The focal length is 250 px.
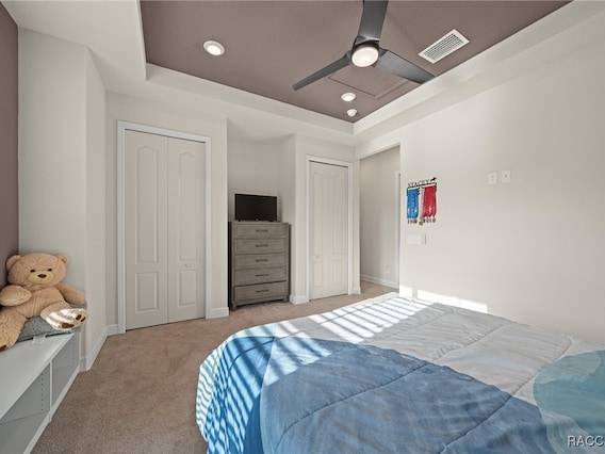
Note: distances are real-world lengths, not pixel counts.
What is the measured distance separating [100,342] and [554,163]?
14.4 feet

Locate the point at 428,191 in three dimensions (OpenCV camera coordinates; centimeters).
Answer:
(161, -45, 319)

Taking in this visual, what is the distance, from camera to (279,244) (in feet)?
12.9

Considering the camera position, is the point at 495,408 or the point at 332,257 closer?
the point at 495,408

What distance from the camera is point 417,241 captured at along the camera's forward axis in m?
3.30

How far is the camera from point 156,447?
1.35 m

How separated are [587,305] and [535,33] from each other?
2175mm

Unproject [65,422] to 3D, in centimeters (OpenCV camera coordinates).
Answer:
(-140, 115, 151)

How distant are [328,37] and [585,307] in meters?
3.05

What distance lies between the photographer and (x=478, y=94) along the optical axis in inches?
105

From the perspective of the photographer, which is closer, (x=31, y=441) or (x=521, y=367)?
(x=521, y=367)

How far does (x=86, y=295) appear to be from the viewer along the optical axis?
2043mm

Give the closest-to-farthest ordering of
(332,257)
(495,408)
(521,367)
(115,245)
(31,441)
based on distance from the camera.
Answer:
(495,408) → (521,367) → (31,441) → (115,245) → (332,257)

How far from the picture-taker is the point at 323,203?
421 centimetres

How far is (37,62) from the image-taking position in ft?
6.22

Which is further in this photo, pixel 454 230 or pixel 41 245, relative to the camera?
pixel 454 230

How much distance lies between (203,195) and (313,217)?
171cm

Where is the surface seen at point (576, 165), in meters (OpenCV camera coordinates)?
(2.26, -0.50, 2.05)

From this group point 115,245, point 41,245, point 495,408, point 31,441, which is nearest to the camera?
point 495,408

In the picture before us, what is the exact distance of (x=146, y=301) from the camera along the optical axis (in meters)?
2.95

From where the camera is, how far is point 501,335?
50.7 inches

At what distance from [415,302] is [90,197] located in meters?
2.72

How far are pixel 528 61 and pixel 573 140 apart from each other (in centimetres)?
78
